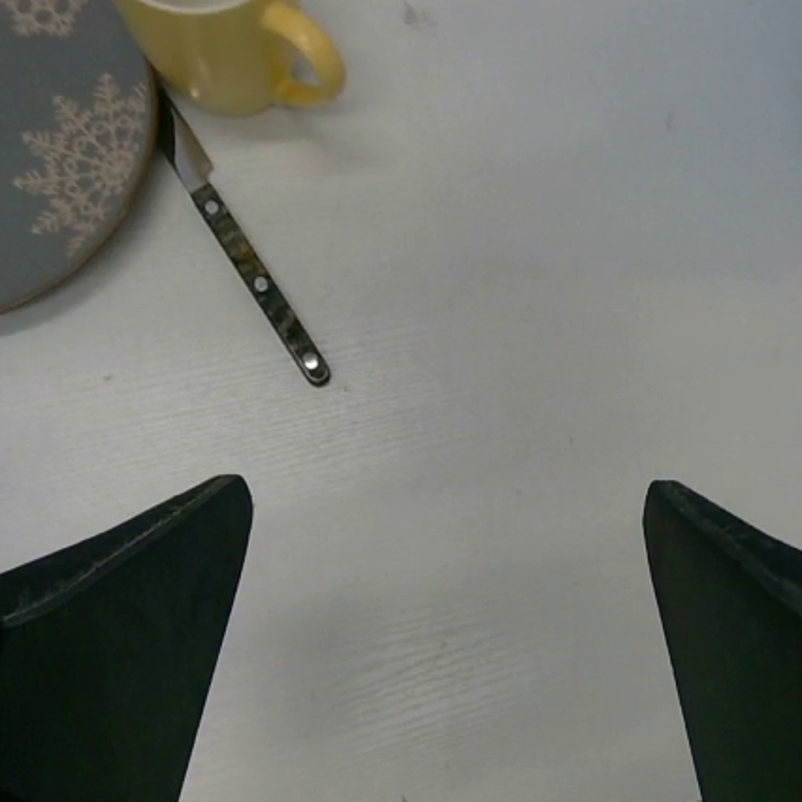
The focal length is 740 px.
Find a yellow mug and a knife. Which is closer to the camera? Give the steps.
Yellow mug: at (211, 12), depth ≈ 27.9 cm
Knife: at (191, 162), depth ≈ 36.9 cm
Depths: 27.9 < 36.9
Closer: yellow mug
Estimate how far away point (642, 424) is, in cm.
39.1
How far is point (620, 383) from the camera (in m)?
0.392
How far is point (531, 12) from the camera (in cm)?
41.2
